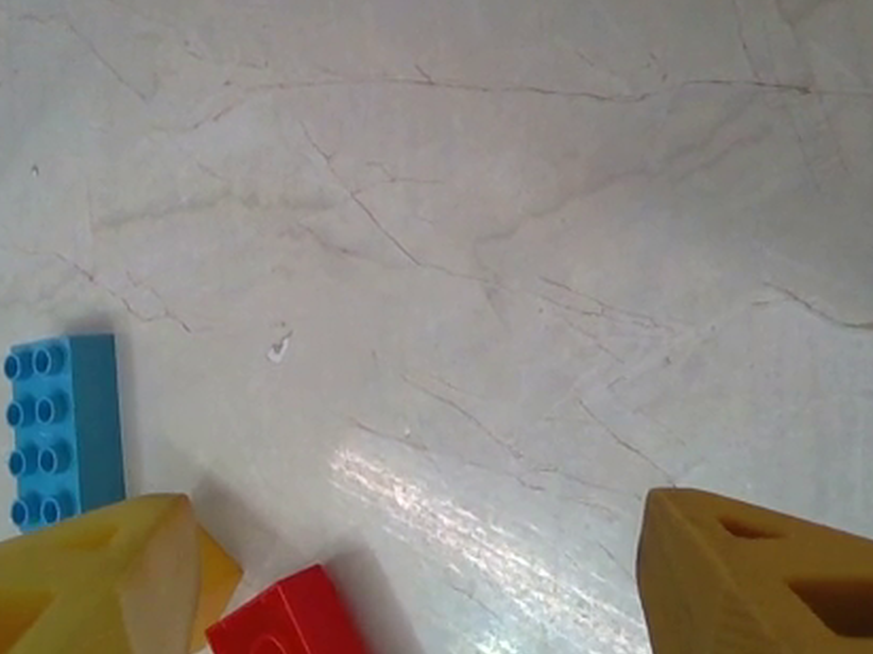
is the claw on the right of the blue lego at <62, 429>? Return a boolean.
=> true
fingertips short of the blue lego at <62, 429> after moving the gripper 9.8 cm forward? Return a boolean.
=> true
